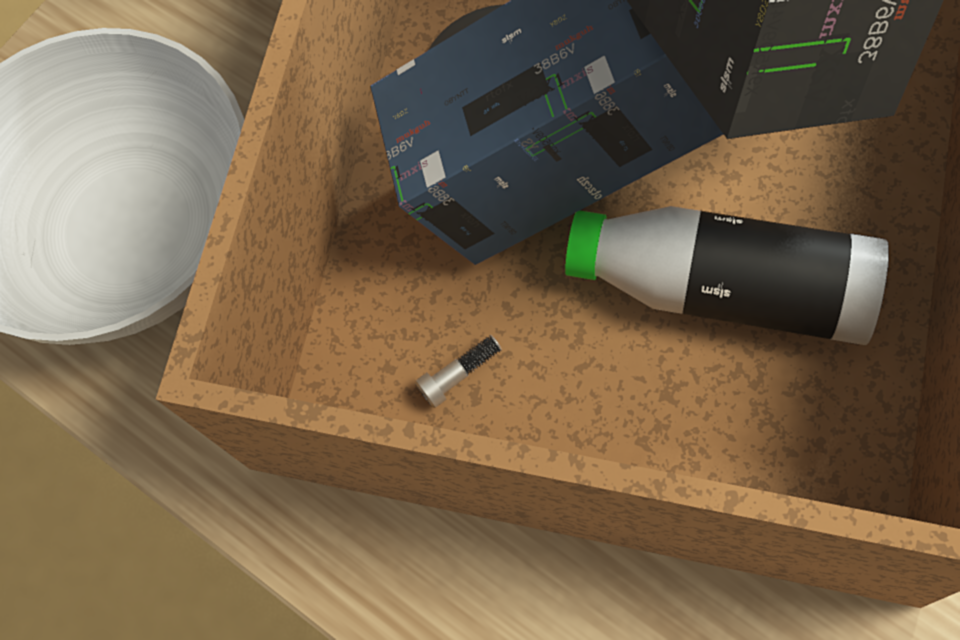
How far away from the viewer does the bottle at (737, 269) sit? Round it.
50 centimeters
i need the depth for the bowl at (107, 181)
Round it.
60 centimeters
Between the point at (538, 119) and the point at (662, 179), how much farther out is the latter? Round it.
9 centimeters
